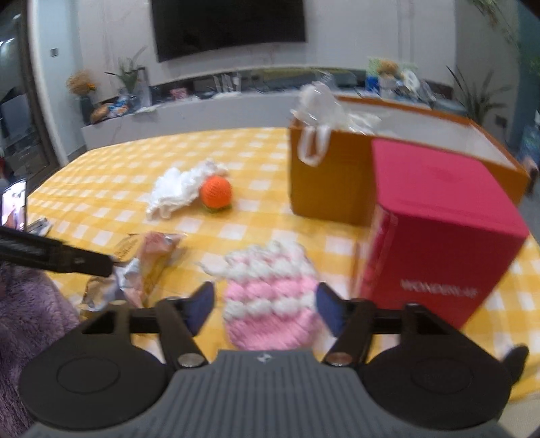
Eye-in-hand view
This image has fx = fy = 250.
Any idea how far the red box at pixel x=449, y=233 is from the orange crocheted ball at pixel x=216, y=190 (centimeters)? 27.5 centimeters
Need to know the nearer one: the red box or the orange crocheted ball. the red box
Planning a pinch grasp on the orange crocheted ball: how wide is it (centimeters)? 4.3 centimeters
